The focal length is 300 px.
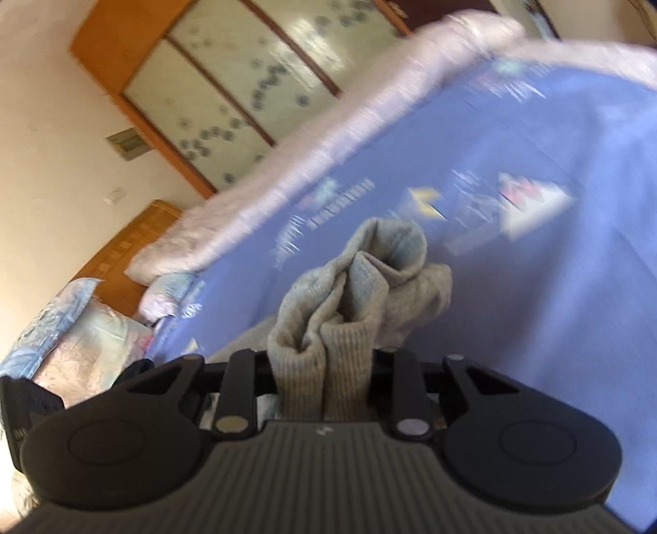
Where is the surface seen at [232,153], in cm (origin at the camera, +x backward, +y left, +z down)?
(-224.2, 68.6, -83.9)

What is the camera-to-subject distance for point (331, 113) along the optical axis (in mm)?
1085

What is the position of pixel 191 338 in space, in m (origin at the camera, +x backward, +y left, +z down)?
(-0.684, 0.313, 0.191)

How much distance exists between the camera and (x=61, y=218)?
1243mm

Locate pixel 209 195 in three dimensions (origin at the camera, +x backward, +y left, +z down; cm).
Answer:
(-241.2, 92.6, -53.9)

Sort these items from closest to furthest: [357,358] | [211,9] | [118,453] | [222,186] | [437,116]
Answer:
[118,453]
[357,358]
[437,116]
[211,9]
[222,186]

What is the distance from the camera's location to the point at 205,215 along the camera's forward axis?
1.58 meters

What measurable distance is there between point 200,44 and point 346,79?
1.13 metres

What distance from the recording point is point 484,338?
7.29 inches

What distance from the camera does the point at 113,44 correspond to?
1629 millimetres

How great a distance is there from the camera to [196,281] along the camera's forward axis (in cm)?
112.5

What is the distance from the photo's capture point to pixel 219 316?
0.64 meters

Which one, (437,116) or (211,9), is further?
(211,9)

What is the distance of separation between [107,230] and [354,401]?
1910mm

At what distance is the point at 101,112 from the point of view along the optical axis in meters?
1.78

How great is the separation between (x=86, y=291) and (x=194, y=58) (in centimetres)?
187.6

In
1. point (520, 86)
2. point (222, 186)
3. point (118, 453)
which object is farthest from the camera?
point (222, 186)

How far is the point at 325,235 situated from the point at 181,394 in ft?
1.60

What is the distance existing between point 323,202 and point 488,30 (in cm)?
68.5

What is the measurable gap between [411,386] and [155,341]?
1105mm

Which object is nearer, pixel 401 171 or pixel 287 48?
pixel 401 171

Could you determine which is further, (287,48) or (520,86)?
(287,48)

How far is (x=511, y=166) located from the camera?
287 millimetres
